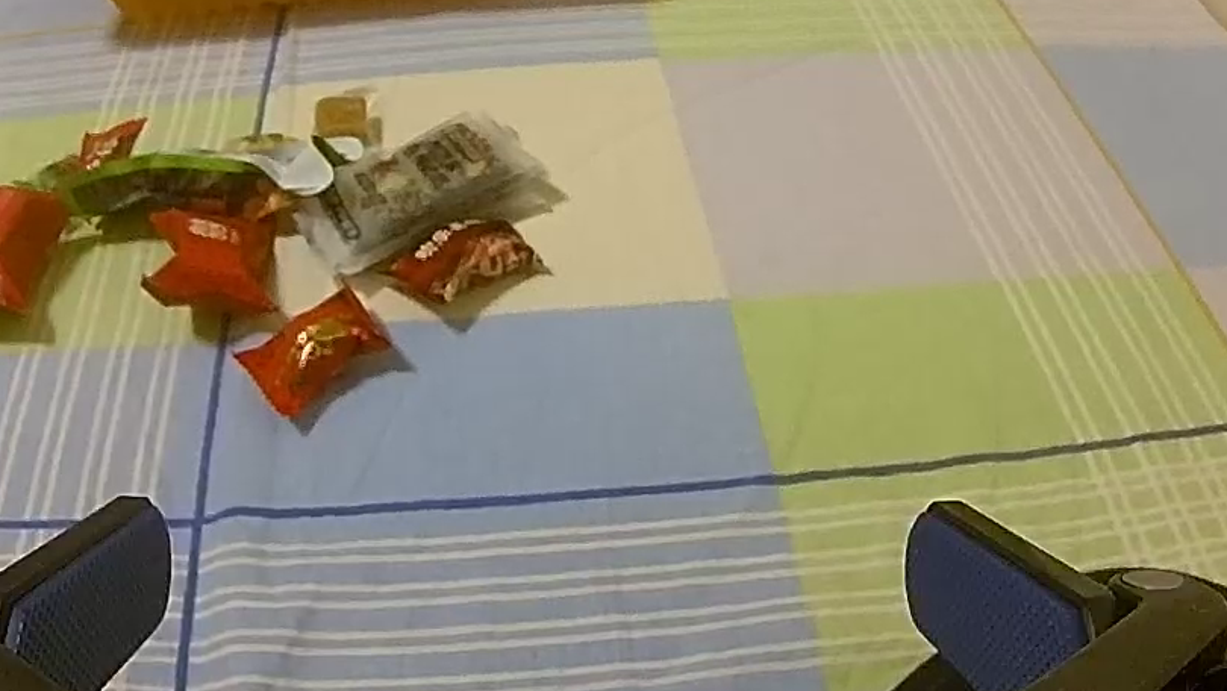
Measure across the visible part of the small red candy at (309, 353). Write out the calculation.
Actual size: about 4.4 cm
Edges: (260, 390), (369, 310)
Size in pixels = sqrt((369 - 260)^2 + (390 - 310)^2) = 135 px
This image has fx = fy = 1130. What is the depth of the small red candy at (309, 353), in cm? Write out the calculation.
Distance from the camera = focal length * actual size / size in pixels = 1130 * 4.4 / 135 = 36.8 cm
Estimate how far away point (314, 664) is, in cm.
28.6
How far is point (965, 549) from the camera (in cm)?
11.3
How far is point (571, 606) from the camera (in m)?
0.296
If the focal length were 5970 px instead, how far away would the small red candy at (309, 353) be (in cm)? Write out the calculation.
Distance from the camera = focal length * actual size / size in pixels = 5970 * 4.4 / 135 = 194.6 cm
